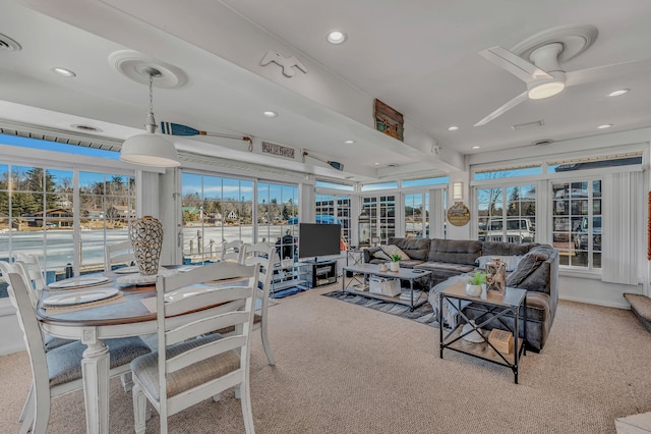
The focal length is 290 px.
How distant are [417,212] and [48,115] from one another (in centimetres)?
613

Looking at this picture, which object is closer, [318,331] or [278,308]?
[318,331]

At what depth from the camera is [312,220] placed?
19.7ft

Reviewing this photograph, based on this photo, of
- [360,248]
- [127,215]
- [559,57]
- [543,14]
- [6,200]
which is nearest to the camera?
[543,14]

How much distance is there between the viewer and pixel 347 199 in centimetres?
732

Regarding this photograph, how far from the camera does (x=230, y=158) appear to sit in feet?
14.6

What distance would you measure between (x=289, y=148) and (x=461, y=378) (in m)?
3.69

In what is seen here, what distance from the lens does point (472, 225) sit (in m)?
5.63

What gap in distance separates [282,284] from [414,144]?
3.38 meters

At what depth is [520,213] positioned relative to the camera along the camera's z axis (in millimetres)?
5133

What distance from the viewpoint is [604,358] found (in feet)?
8.64

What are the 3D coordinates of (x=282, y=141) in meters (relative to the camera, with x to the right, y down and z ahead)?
(-0.65, -1.14, 4.38)

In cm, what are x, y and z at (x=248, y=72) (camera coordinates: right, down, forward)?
(-49, -92, 184)

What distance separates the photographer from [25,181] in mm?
2988

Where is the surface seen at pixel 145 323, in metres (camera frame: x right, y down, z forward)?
(-0.91, 0.54, 1.47)

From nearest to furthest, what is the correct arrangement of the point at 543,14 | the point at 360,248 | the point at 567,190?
the point at 543,14
the point at 567,190
the point at 360,248

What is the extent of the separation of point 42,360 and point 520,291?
3441 millimetres

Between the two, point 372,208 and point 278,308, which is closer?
point 278,308

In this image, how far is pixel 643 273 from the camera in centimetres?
402

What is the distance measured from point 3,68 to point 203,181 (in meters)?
2.42

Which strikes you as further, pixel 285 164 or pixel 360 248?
pixel 360 248

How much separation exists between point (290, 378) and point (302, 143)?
332 cm

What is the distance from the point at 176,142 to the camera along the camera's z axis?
3.44 m
